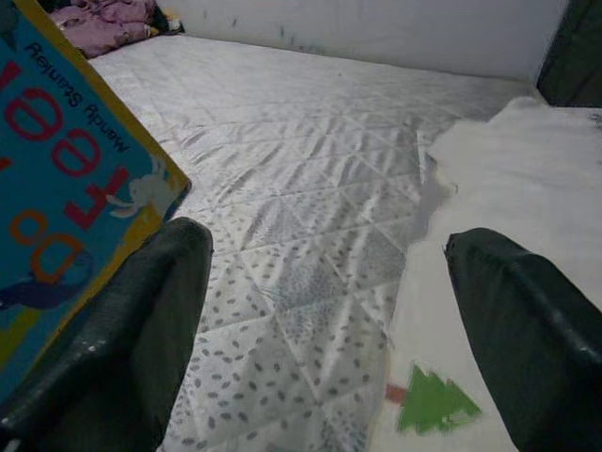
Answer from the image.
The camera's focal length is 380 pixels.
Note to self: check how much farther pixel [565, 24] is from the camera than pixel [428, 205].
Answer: Something like 62.7 centimetres.
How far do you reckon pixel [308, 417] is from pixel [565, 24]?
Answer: ~122.5 centimetres
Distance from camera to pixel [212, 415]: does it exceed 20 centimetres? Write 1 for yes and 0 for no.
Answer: 1
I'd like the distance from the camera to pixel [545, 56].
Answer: Depth: 114.0 centimetres.
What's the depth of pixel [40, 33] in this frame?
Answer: Close to 18.7 centimetres.
